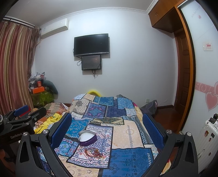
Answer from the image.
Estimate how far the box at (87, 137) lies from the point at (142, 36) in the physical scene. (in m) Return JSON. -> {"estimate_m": 1.99}
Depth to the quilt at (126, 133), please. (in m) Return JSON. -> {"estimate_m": 0.45}
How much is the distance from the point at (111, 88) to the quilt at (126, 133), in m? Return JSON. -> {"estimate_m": 1.33}
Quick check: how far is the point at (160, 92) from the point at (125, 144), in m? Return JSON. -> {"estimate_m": 1.82}
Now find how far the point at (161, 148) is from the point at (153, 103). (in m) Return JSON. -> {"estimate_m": 1.76}
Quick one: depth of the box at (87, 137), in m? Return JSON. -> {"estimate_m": 0.38}
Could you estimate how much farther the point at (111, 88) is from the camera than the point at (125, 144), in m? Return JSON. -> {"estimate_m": 1.39}
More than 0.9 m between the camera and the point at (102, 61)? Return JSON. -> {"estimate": true}
